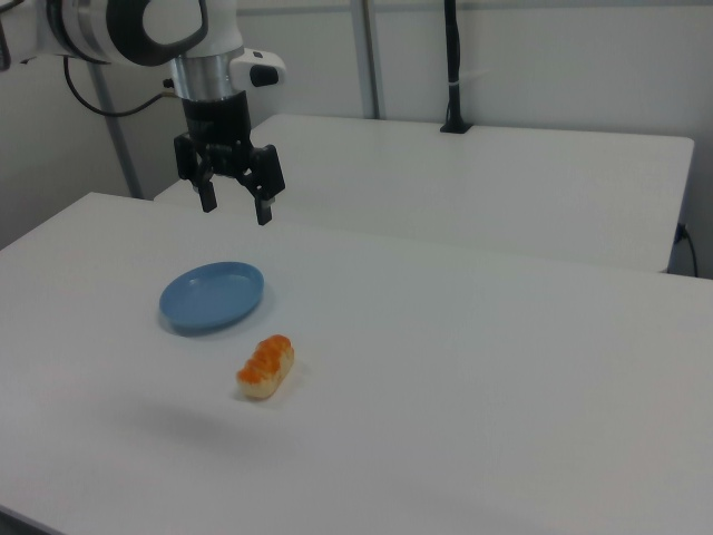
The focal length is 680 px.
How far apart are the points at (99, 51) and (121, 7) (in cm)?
6.1
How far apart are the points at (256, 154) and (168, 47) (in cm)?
16.8
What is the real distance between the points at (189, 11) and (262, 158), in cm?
18.4
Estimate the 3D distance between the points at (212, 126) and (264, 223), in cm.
14.1
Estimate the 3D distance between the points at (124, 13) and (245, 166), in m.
0.238
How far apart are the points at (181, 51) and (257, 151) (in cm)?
14.7
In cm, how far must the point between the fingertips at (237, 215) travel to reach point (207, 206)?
4.5
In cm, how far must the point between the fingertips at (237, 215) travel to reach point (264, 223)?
5.0
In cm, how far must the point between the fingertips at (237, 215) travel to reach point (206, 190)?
5.3
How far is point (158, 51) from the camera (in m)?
0.666
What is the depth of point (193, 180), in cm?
87.7
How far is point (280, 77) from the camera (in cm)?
77.9
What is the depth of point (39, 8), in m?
0.683
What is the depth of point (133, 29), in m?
0.642
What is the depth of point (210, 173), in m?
0.869
